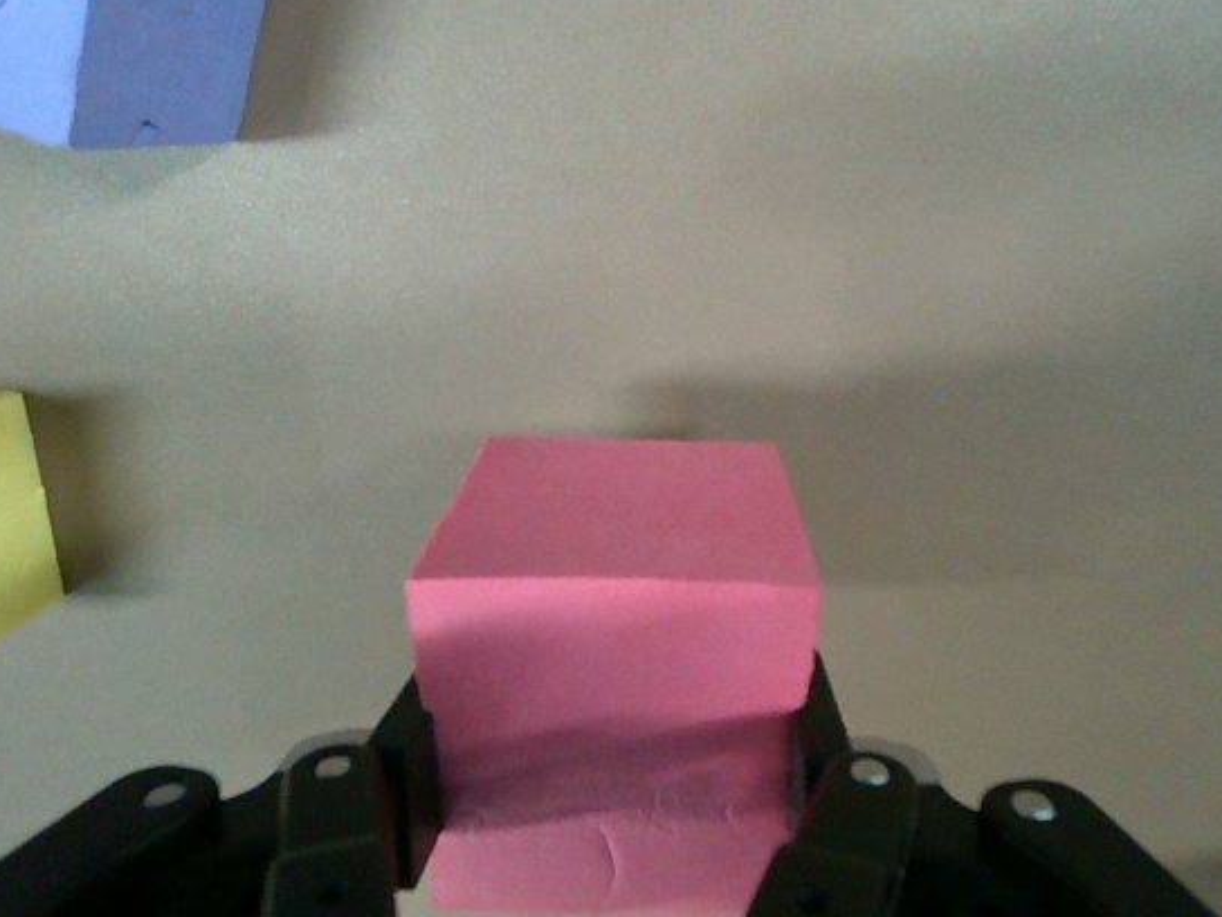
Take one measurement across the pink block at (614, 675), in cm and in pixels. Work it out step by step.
Actual size ≈ 5.8 cm
Edges: (418, 675), (809, 675)
Size in pixels = 809 - 418 = 391 px
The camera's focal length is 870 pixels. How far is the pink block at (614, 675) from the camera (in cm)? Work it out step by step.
Distance from the camera = focal length × actual size / size in pixels = 870 × 5.8 / 391 = 12.9 cm
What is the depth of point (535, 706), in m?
0.129
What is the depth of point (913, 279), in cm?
21.5
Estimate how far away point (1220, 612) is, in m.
0.237
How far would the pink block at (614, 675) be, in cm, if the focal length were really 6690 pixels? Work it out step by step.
Distance from the camera = focal length × actual size / size in pixels = 6690 × 5.8 / 391 = 99.2 cm
